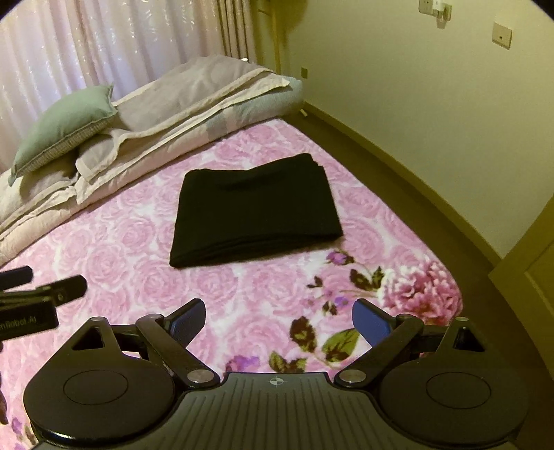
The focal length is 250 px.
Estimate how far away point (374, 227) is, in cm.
49.7
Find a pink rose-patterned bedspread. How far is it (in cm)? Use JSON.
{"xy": [279, 313], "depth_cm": 41.7}
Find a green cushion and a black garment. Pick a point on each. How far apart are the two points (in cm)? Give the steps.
Green cushion: at (83, 113), depth ≈ 53.1 cm
Black garment: at (277, 207), depth ≈ 50.7 cm
Offset in the image plane ≈ 63.3 cm
Depth offset = 53.1 - 50.7 = 2.4 cm
Total distance = sqrt(offset in the image plane^2 + depth offset^2) = sqrt(63.3^2 + 2.4^2) = 63.3 cm
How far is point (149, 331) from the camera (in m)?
0.075
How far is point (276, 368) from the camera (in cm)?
36.1
